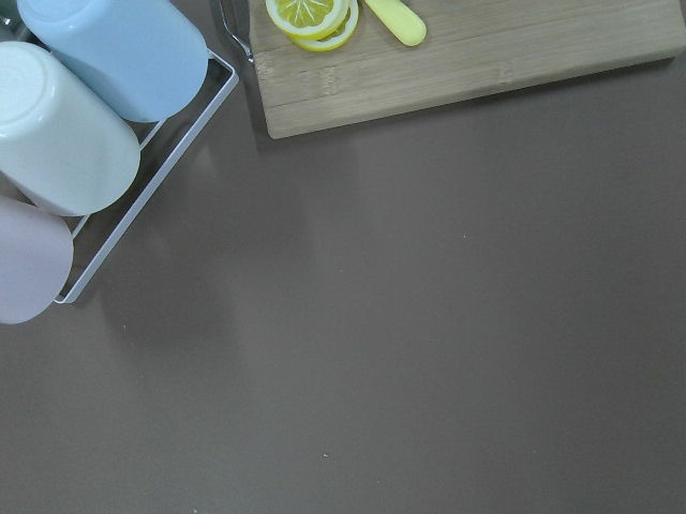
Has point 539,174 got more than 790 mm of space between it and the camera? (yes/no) No
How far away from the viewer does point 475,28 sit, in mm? Its depth is about 383 mm.
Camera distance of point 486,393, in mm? Its depth is about 387 mm.
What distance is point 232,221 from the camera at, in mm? 398 mm, roughly.
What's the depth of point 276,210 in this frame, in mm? Somewhere near 397 mm.
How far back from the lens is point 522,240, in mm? About 391 mm from the camera.
